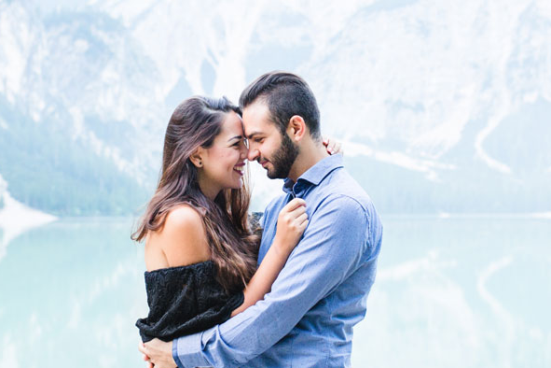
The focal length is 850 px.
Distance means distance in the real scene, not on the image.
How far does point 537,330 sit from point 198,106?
11871 millimetres

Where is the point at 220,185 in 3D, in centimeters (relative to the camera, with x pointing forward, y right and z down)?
(282, -18, 0)

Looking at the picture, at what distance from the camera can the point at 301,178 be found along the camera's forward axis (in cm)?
255

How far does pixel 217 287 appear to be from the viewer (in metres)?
2.57

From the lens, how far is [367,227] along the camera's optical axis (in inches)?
94.6

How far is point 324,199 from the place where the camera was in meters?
2.42

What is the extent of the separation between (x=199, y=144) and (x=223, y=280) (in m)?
0.45

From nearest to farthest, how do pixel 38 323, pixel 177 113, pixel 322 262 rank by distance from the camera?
pixel 322 262
pixel 177 113
pixel 38 323

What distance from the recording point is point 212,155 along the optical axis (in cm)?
276

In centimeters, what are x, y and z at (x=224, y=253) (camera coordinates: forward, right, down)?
(260, -16, 21)

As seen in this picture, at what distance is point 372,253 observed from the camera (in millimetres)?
2481

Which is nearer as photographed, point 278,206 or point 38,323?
point 278,206

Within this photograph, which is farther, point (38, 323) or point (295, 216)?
point (38, 323)

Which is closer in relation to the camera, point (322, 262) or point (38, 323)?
point (322, 262)

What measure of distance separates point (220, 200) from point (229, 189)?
0.19ft

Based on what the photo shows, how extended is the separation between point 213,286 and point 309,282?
40 cm

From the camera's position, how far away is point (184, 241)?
2.57m

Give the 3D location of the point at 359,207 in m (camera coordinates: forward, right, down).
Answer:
(2.36, 0.23, 0.07)

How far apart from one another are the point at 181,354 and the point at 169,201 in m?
0.48

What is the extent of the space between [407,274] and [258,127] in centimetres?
1975

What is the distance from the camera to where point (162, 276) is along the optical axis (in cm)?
258

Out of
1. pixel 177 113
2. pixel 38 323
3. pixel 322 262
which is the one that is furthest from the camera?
pixel 38 323

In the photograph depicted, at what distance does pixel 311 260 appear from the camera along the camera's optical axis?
2.30 metres
